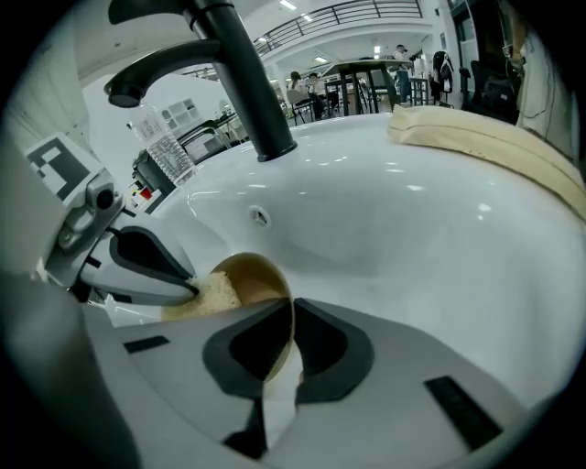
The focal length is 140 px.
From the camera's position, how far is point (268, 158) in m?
0.127

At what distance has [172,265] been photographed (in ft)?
0.369

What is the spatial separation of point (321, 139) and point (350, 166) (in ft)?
0.168

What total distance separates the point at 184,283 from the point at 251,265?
7.0 centimetres

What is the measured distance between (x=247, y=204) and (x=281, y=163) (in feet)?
0.167

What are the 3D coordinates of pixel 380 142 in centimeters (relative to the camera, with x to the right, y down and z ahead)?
(6.7, -6.9, 8.6)

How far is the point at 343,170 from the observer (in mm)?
89

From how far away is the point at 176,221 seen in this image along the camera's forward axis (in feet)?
0.665

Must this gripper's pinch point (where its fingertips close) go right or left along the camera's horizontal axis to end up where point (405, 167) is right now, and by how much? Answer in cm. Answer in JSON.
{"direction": "right", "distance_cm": 7.9}

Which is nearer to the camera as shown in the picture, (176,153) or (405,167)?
(405,167)

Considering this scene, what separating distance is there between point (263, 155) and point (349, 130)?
8.6 cm

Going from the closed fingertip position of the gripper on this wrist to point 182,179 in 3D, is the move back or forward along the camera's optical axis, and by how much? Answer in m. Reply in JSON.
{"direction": "forward", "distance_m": 0.148}

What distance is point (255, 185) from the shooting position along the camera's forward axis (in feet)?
0.411

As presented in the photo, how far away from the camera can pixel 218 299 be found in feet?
0.398

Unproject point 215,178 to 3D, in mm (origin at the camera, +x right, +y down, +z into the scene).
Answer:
(-110, -75, 174)

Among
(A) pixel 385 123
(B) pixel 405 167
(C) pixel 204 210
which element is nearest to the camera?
(B) pixel 405 167

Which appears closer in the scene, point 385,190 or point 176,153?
point 385,190

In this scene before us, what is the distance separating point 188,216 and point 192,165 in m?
0.150

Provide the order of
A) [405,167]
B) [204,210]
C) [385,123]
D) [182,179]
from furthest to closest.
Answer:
[182,179], [204,210], [385,123], [405,167]

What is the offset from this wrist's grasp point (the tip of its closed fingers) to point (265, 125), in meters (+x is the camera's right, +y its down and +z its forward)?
(-0.019, -0.150, 0.001)

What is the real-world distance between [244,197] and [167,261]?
0.348 ft

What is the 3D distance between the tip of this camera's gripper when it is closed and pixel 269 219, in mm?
67

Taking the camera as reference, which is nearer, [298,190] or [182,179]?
[298,190]

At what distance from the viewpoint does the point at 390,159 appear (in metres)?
0.076

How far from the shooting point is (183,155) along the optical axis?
23.1 cm

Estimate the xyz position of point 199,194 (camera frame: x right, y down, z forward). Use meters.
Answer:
(-0.143, -0.055, 0.183)

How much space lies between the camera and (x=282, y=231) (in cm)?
12.8
